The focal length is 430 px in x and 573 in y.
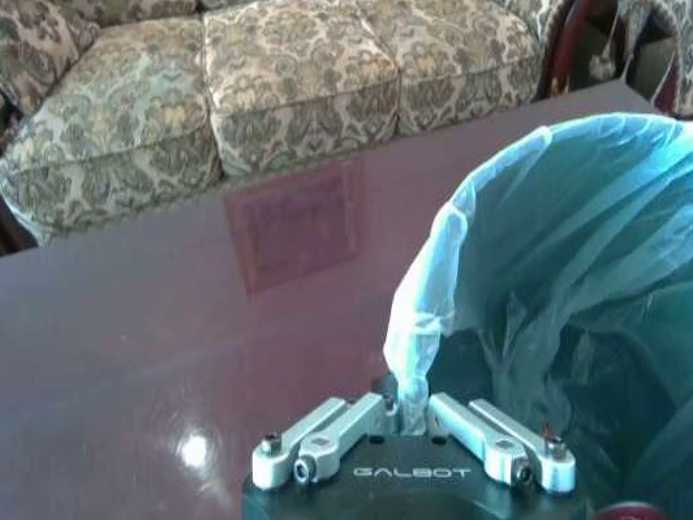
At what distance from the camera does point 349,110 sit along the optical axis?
1.252m

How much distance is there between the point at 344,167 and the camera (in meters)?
0.905

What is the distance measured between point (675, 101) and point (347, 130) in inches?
40.99

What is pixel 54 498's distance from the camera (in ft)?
1.823

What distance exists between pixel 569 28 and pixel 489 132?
2.247ft

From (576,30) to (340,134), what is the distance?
2.810ft

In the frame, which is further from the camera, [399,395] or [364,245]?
[364,245]

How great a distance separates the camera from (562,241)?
0.256 metres

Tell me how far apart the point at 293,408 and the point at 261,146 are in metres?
0.770

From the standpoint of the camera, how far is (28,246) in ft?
4.144

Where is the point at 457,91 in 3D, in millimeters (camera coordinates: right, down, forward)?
(355, -402, 1324)

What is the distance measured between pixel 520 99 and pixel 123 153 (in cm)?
122.0

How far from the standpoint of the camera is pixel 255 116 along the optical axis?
47.15 inches

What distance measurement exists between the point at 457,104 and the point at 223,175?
2.457 feet

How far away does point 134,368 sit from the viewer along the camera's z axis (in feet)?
2.163

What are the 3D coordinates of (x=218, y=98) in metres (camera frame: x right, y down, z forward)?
(-0.360, -0.343, 1.217)

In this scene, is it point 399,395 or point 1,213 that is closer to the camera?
point 399,395

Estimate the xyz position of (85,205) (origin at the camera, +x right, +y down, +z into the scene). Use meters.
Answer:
(-0.702, -0.112, 1.189)

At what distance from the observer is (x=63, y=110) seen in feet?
3.867

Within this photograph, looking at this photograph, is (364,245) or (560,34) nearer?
(364,245)

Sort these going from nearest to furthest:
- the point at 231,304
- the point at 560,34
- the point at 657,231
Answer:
the point at 657,231 → the point at 231,304 → the point at 560,34

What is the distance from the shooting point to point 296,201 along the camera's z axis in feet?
2.827

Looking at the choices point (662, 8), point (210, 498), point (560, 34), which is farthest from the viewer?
point (560, 34)
